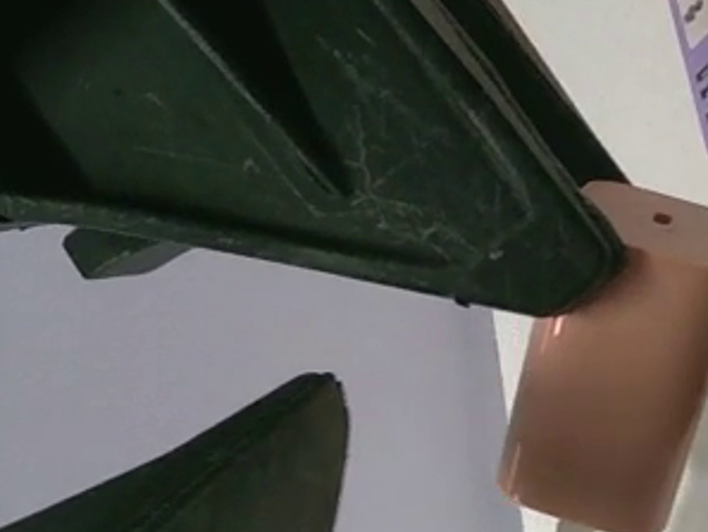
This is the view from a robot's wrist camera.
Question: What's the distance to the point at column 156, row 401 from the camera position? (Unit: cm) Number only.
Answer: 79.4

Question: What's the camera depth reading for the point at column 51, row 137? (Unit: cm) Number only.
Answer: 15.2

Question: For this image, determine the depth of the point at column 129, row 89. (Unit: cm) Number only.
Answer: 14.6

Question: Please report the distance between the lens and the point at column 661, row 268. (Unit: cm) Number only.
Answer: 12.6

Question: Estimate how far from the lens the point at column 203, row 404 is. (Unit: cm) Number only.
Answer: 80.2

